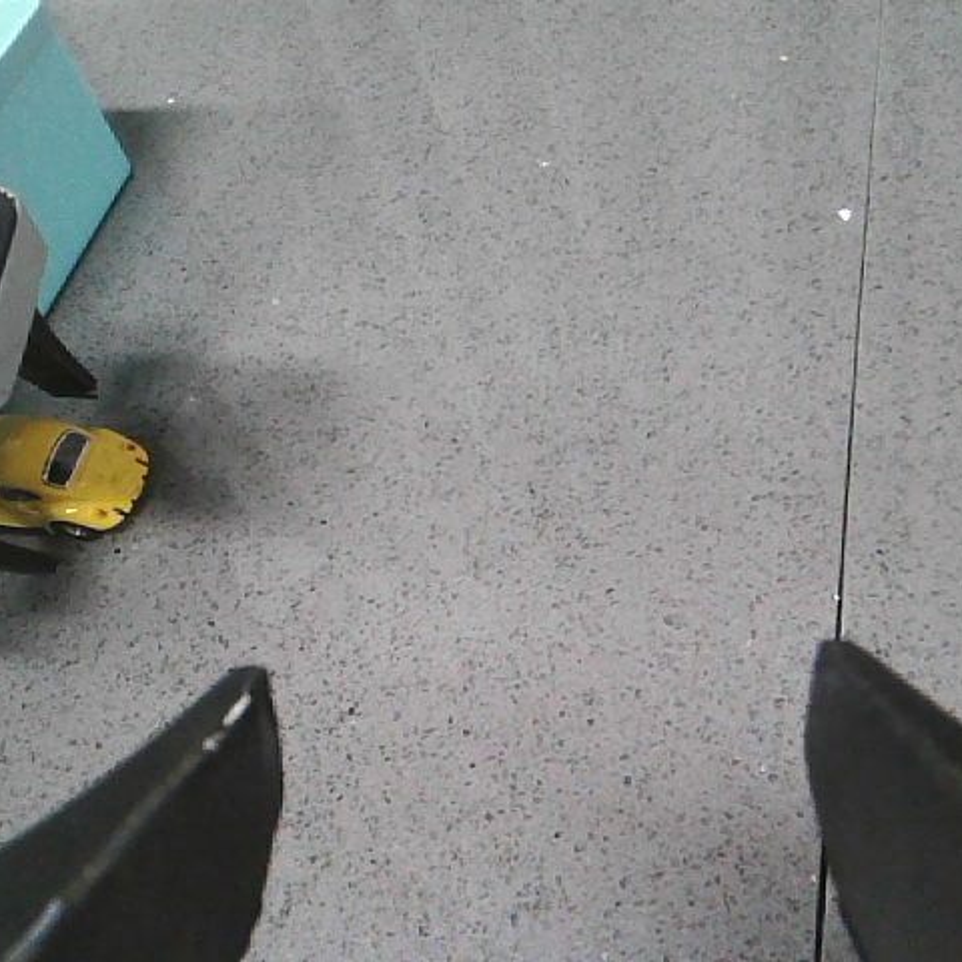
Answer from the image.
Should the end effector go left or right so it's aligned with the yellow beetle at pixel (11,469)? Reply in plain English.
Aligning the TCP with the yellow beetle at pixel (11,469) requires a shift to the left.
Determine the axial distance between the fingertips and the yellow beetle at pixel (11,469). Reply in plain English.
The remaining forward travel before the fingers are even with the yellow beetle at pixel (11,469) is 0.279 m.
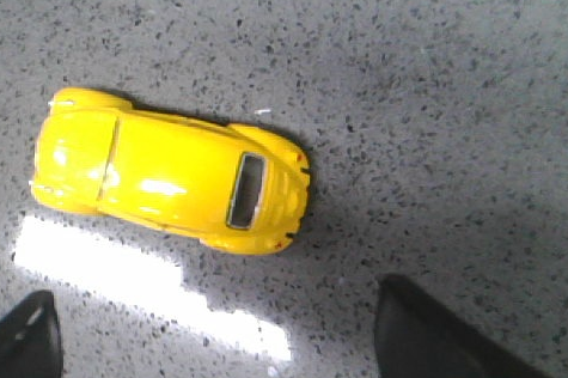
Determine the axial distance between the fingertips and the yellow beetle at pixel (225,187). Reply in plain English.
The remaining forward travel before the fingers are even with the yellow beetle at pixel (225,187) is 0.086 m.
